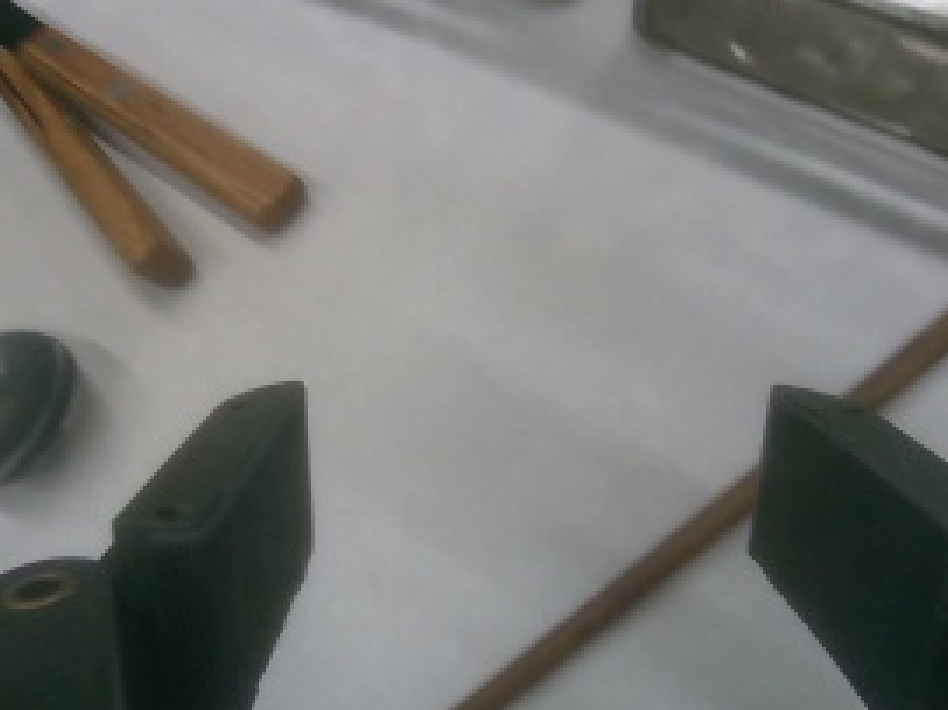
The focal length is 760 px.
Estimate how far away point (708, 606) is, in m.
0.144
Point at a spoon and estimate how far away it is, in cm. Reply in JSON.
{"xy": [8, 372], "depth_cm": 16.9}
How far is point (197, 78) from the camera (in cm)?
21.7
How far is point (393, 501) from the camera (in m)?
0.160
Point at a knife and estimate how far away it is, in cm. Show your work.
Location: (190, 145)
Endpoints: (77, 107), (106, 59)
Apparent size = sqrt((106 - 77)^2 + (107 - 59)^2) = 56 px
True size: about 1.5 cm
Depth = focal length * true size / apparent size = 760 * 1.5 / 56 = 20.4 cm
